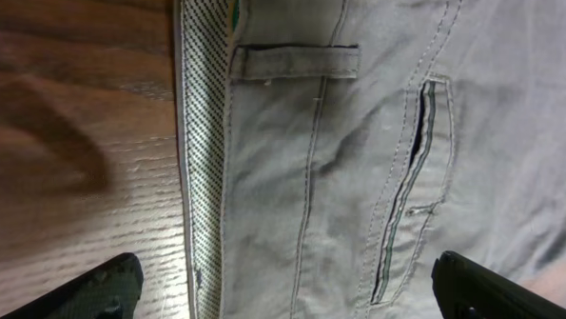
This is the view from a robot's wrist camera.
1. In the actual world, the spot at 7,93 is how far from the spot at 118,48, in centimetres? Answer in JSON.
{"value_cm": 3.4}
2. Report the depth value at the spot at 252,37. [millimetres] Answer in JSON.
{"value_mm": 113}
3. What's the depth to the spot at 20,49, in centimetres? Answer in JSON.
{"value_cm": 9.2}
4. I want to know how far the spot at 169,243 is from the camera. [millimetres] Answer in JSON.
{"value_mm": 130}
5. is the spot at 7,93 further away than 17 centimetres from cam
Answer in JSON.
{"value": false}
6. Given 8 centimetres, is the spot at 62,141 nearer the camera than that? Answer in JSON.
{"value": false}
